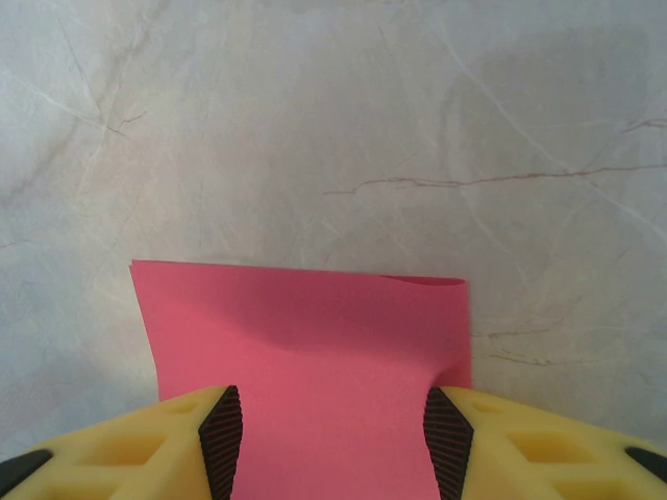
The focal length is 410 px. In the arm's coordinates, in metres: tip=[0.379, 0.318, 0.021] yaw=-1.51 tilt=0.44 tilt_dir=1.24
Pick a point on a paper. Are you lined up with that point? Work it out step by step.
Paper: pixel (314, 333)
Going straight down, the gripper lands at: (348, 386)
Error right in the picture ~ -0.009 m
Error up in the picture ~ 0.013 m
Picture right, in the arm's axes = (cos(yaw), sin(yaw)) = (cos(-1.51), sin(-1.51)) = (0.061, -0.998)
Picture up, in the arm's axes = (-sin(yaw), cos(yaw)) = (0.998, 0.061)
Move = error right * picture right + error up * picture up = -0.009 * (0.061, -0.998) + 0.013 * (0.998, 0.061) = (0.012, 0.010) m
Target = tip + move = (0.379, 0.318) + (0.012, 0.010) = (0.391, 0.328) m
Distance to move = sqrt(0.012**2 + 0.010**2) = 0.016 m
Lined up (within 0.02 m)? 0.016 < 0.02, so yes
